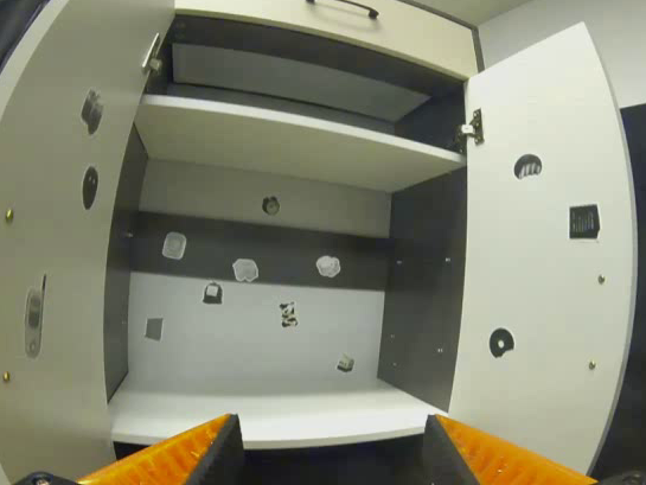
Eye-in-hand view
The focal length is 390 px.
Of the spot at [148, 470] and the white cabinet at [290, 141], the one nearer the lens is the spot at [148, 470].
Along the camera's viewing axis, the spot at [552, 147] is 14.2 inches out.
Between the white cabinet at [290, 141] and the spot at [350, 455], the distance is 25.9 inches.
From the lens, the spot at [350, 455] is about 25.2 inches away.
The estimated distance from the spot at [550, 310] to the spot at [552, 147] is 8.1 inches.
